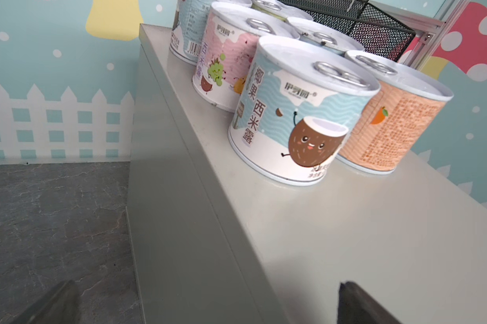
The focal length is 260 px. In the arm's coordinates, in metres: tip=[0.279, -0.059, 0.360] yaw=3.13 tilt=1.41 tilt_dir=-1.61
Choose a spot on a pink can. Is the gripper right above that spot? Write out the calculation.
Pink can: at (236, 24)
Where the gripper would land: below the picture
Offset right in the picture ≈ 0.010 m
Offset up in the picture ≈ 0.150 m
Picture right, in the arm's axes = (cos(yaw), sin(yaw)) = (cos(3.13), sin(3.13)) = (-1.000, 0.012)
Picture up, in the arm's axes = (-sin(yaw), cos(yaw)) = (-0.012, -1.000)
Move = offset right × picture right + offset up × picture up = 0.010 × (-1.000, 0.012) + 0.150 × (-0.012, -1.000) = (-0.012, -0.150) m
Goal = tip + move = (0.279, -0.059) + (-0.012, -0.150) = (0.267, -0.209) m
Distance to move = √((-0.012)² + (-0.150)²) = 0.150 m
Lined up (within 0.02 m)? 0.150 ≥ 0.02, so no
